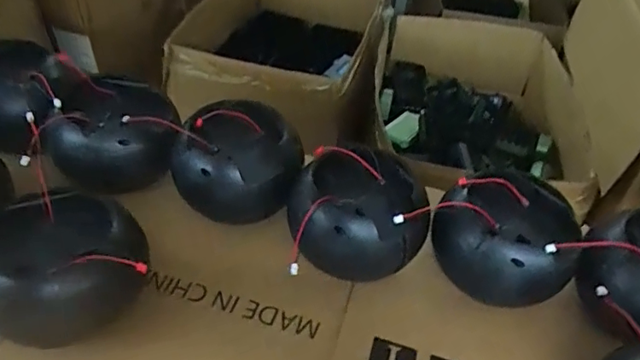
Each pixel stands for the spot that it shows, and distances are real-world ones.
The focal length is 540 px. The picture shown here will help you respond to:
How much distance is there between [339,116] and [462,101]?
0.335 meters

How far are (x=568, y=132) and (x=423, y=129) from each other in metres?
0.294

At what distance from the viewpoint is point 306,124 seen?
3.838 feet

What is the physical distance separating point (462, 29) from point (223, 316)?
3.855ft

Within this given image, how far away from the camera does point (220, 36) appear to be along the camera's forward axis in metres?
1.322

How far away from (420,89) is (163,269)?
0.903m

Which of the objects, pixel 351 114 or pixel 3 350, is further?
pixel 351 114

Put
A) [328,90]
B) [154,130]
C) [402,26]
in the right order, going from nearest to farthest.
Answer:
[154,130] < [328,90] < [402,26]

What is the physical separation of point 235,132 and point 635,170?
0.627 m

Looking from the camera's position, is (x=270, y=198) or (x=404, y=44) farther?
(x=404, y=44)

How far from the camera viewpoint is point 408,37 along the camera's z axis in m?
1.406

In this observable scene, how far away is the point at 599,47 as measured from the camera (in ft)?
3.436

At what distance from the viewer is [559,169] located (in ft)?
3.690

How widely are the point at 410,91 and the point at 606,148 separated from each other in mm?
438

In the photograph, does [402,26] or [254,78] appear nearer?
[254,78]

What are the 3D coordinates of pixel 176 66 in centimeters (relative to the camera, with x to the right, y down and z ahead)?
(-30.1, -23.9, 113.0)

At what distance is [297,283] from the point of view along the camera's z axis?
1.652 feet

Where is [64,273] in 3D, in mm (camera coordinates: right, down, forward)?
(-198, 72, 418)

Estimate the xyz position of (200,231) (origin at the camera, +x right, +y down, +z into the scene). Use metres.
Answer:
(-0.122, 0.053, 0.550)

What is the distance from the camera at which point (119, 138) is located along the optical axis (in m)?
0.534

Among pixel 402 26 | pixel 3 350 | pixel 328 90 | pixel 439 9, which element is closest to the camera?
pixel 3 350

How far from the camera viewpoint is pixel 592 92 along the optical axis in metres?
1.060

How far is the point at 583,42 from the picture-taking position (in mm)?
1087
